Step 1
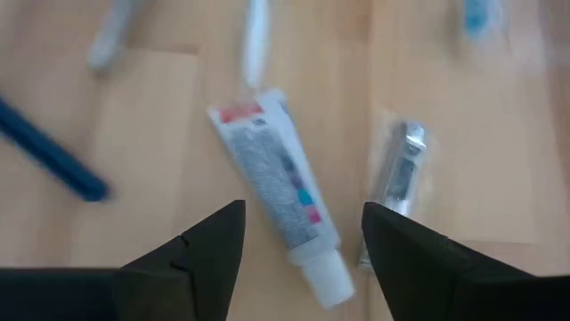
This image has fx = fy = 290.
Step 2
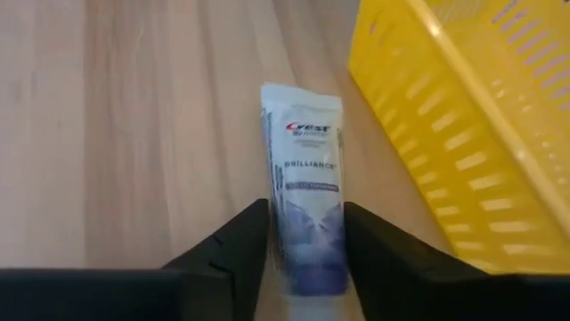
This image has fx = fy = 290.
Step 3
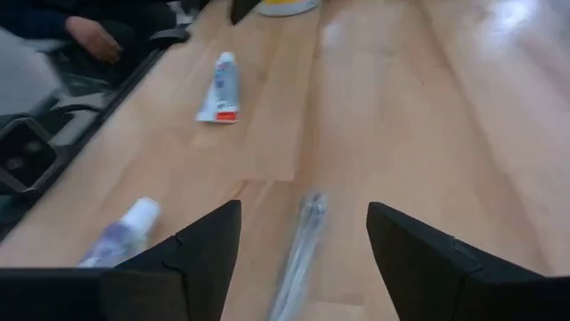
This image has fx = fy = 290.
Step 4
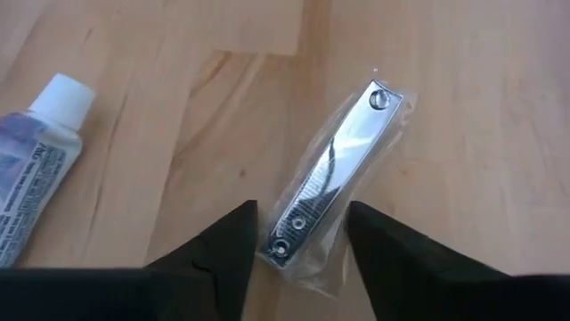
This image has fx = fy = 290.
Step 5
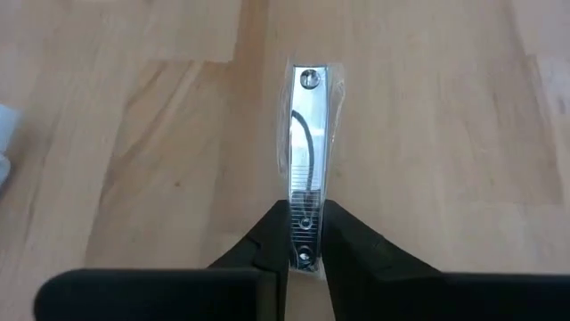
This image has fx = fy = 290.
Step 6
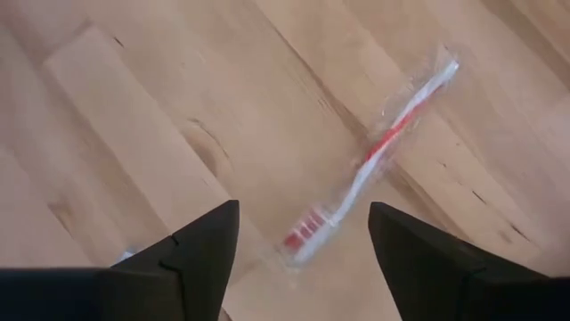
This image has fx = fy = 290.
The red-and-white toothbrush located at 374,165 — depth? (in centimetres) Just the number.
18.5
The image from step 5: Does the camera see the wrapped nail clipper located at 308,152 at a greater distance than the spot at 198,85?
no
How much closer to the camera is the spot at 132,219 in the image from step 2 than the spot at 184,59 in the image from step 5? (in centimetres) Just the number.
3.6
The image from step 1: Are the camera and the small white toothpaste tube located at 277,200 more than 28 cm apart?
no
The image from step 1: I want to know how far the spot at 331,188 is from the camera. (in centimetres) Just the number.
14.2
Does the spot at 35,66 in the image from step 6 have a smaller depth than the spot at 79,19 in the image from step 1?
no
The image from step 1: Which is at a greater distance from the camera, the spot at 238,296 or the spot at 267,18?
spot at 267,18
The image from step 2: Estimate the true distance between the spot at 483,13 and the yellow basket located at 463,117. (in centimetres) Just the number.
10.9
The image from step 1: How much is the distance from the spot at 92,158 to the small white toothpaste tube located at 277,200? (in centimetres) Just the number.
8.7
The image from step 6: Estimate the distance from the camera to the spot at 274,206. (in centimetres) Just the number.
18.3
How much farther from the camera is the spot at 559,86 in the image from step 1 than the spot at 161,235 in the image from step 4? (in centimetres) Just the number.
6.0
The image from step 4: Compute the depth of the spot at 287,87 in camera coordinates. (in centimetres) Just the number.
13.3
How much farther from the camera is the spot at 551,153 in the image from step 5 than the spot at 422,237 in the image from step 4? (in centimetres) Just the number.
4.7
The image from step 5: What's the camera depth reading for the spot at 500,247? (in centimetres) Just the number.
10.9
